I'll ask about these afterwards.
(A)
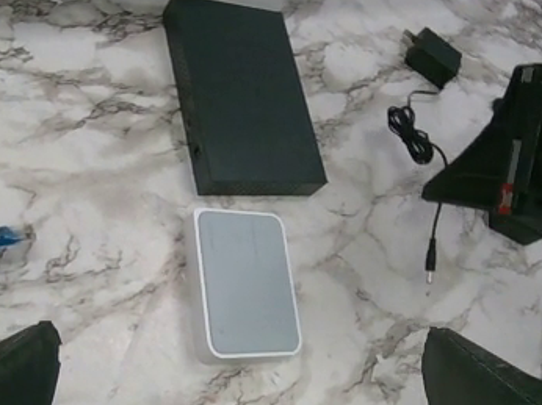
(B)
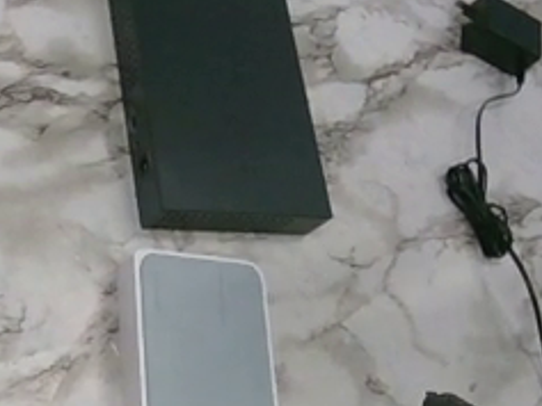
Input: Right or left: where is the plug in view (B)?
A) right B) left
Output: A
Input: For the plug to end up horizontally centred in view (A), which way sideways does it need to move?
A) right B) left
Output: B
